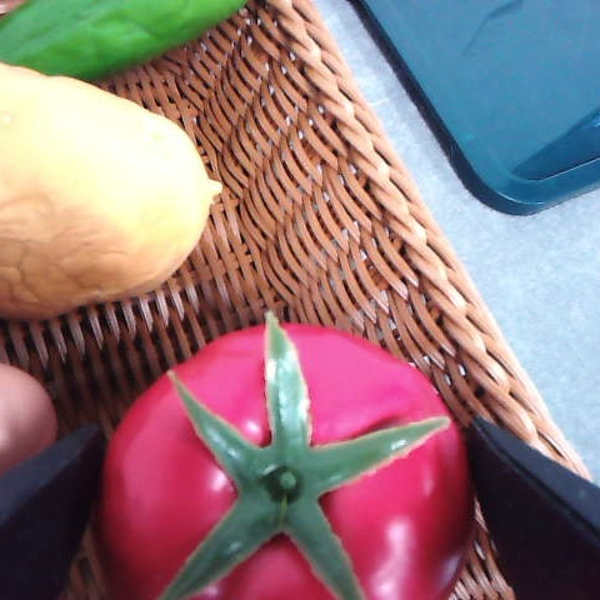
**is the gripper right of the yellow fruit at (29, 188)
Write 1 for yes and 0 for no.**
1

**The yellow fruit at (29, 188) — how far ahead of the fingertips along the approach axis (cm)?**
about 2.6 cm

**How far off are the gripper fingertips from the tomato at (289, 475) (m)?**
about 0.019 m

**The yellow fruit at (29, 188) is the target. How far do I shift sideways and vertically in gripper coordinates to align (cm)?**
6.0 cm to the left / 4.9 cm up

